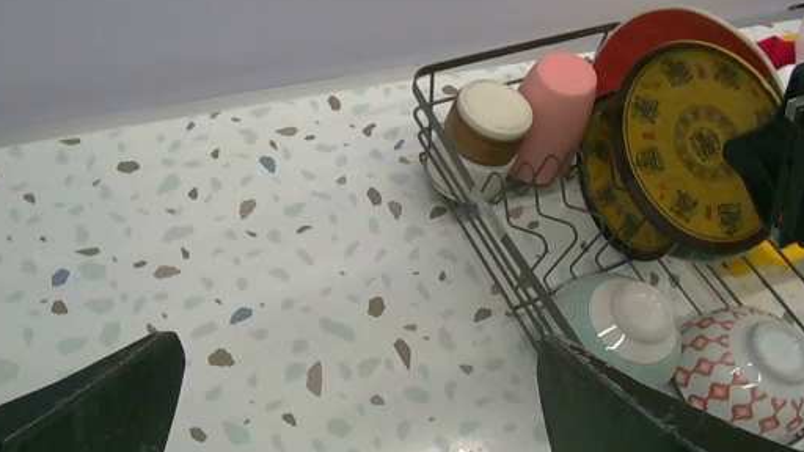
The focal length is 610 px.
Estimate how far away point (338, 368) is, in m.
0.481
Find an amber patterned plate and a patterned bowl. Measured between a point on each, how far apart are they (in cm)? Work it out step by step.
Amber patterned plate: at (690, 98), depth ≈ 43.3 cm
Patterned bowl: at (621, 317), depth ≈ 45.3 cm
Gap across the image ≈ 16.4 cm
Depth gap = 45.3 − 43.3 = 2.0 cm
Total distance = √(gap across the image² + depth gap²) = √(16.4² + 2.0²) = 16.5 cm
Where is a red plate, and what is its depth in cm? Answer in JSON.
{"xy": [661, 27], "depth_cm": 47.9}
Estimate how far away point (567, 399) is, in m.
0.124
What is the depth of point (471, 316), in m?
0.523
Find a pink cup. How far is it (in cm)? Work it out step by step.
Position in the image: (558, 87)
Opposite edges: (541, 183), (563, 52)
Size in pixels = √((563 − 541)² + (183 − 52)²) = 133 px
Real size ≈ 12.0 cm
Depth = focal length × real size ÷ size in pixels = 610 × 12.0 ÷ 133 = 55.0 cm
